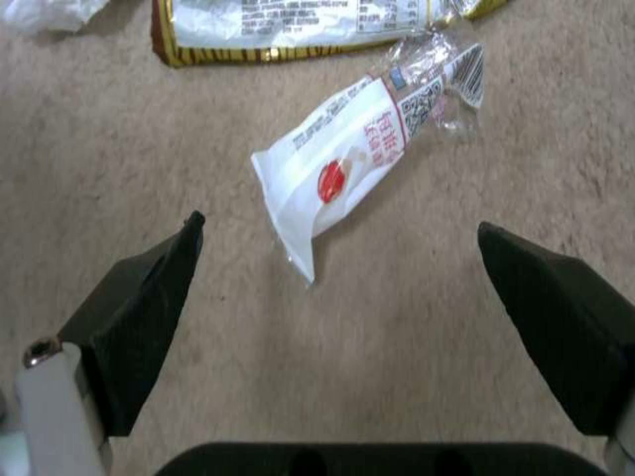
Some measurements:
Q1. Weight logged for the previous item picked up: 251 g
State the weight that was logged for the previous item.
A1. The previous item's logged weight was 251 g.

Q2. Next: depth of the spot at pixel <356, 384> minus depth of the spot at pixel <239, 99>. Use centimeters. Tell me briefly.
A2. About -3.0 cm.

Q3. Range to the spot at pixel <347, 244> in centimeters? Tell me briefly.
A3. 14.7 cm or so.

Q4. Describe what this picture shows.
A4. A gripper with two black fingers is positioned above a brown surface with several pieces of plastic packaging lying on it.

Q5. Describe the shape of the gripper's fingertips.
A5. They are wedge-shaped, tapering towards rounded tips.

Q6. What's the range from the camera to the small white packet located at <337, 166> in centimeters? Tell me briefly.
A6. Looks like 13.1 cm.

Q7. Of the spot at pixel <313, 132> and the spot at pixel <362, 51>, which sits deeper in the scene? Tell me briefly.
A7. The spot at pixel <362, 51> is the farther one.

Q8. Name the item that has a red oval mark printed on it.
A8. A plastic wrapper

